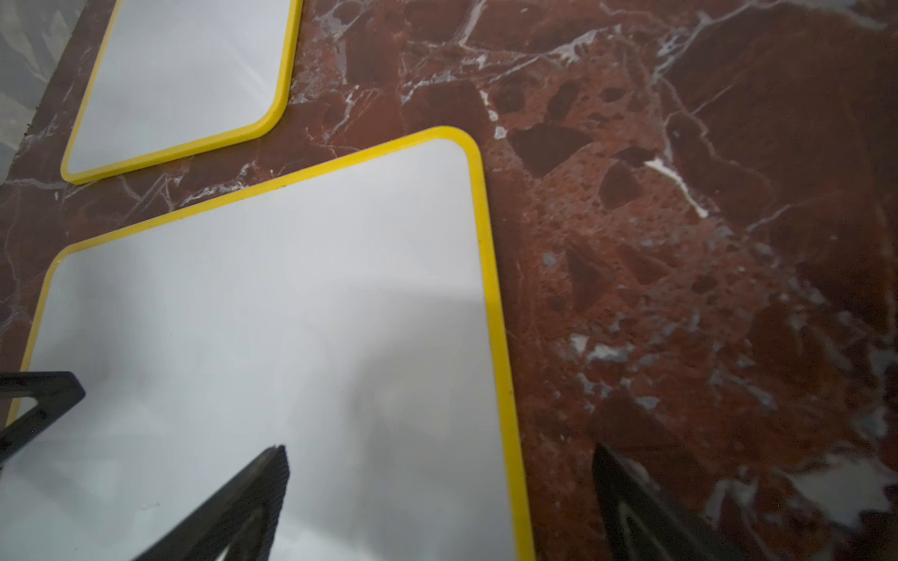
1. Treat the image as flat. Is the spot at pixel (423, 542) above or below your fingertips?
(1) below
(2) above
1
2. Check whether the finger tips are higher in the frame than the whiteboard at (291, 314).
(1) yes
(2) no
2
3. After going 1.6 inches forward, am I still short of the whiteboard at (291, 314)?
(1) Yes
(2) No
1
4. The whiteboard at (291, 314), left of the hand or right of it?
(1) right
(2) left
2
